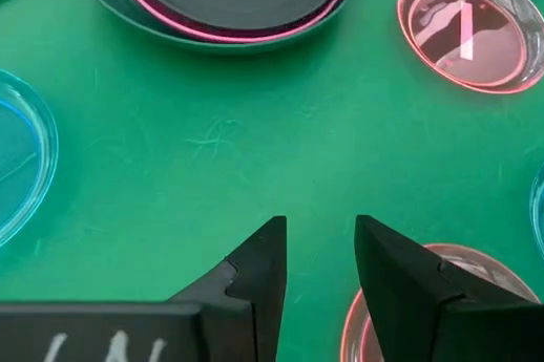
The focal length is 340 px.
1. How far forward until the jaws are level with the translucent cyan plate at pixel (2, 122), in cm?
14.4 cm
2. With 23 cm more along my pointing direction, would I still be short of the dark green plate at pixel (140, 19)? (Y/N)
N
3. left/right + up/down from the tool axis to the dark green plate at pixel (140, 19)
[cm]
12.3 cm left, 8.0 cm up
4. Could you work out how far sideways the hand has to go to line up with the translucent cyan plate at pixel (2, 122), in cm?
21.7 cm left
